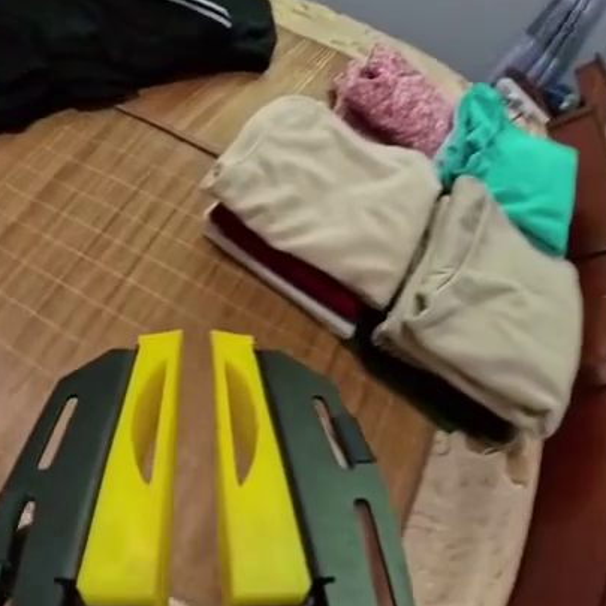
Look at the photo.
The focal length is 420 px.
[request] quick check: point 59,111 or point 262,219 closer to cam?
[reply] point 262,219
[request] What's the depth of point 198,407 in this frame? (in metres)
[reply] approximately 0.791 m
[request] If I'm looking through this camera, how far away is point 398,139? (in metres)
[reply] approximately 1.192 m
